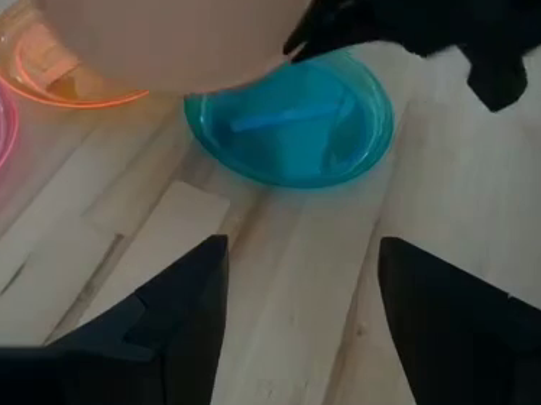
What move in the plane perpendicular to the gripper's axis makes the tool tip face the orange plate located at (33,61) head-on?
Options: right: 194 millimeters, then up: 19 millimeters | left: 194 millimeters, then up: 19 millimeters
left: 194 millimeters, then up: 19 millimeters
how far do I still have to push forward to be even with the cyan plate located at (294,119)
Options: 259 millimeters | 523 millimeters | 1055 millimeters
259 millimeters
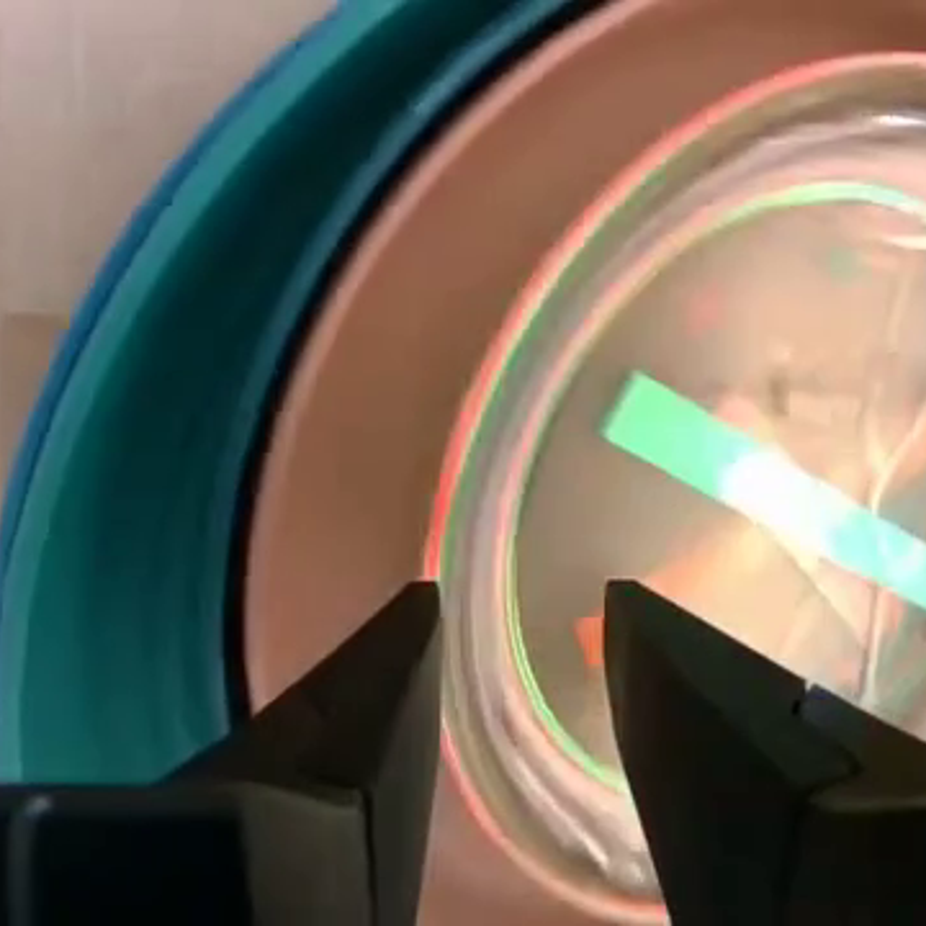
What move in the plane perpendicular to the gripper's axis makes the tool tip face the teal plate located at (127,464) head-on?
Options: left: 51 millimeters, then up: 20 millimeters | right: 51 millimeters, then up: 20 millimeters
left: 51 millimeters, then up: 20 millimeters
